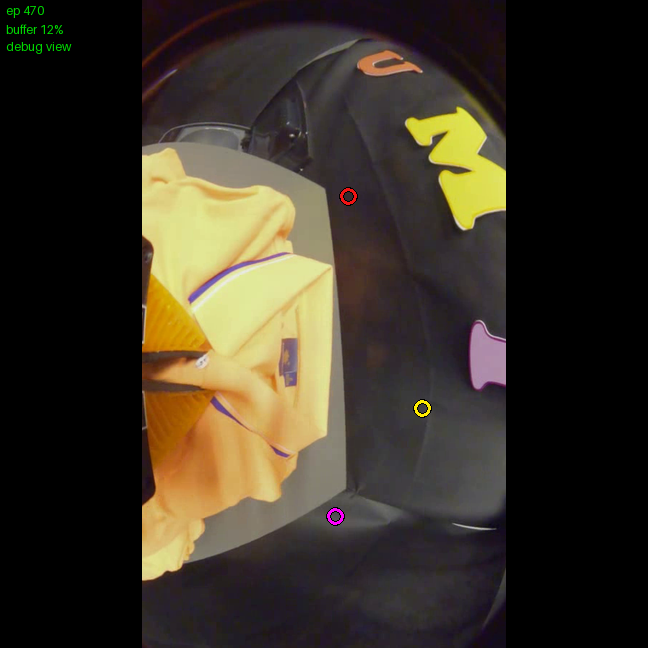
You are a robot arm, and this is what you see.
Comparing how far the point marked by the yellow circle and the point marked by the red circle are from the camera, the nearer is the point marked by the yellow circle.
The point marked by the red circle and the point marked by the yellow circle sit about 59.3 cm from each other.
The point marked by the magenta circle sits 42.9 cm from the camera.
